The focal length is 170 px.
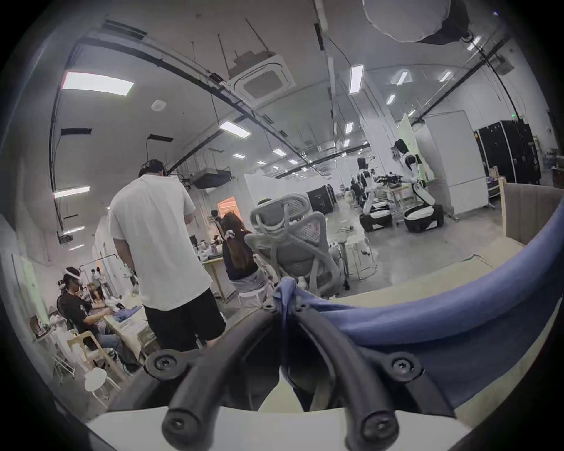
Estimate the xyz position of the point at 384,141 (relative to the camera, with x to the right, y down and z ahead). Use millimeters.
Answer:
(3341, -2784, 4361)

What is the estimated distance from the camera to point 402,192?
280.3cm

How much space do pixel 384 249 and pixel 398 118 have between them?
631.7 centimetres

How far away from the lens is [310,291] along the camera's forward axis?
3.470 feet

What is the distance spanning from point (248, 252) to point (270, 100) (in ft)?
19.544

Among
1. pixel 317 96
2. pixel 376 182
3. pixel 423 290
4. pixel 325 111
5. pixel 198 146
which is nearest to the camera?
pixel 423 290

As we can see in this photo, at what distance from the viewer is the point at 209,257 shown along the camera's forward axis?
7.295 ft

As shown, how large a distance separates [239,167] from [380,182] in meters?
6.582

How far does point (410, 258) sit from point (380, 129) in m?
4.738

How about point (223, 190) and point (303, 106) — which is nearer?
point (303, 106)

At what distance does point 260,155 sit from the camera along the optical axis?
7728 mm

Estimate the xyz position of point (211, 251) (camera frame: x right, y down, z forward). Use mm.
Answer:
(-1078, 381, 2377)

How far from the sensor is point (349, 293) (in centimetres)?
159.3

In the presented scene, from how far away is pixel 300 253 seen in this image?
3.368 ft

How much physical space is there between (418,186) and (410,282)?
2267 millimetres

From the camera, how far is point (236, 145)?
6923 mm

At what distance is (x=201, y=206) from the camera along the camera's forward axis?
7120 mm

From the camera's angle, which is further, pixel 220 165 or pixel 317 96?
pixel 220 165

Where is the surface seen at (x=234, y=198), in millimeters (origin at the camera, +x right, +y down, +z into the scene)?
(-2095, -1183, 7028)

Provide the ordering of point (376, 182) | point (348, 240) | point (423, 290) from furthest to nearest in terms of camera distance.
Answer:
point (376, 182)
point (348, 240)
point (423, 290)

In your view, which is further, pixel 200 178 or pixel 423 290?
pixel 200 178

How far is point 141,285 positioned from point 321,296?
111.6cm

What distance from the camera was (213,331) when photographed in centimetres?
85.9
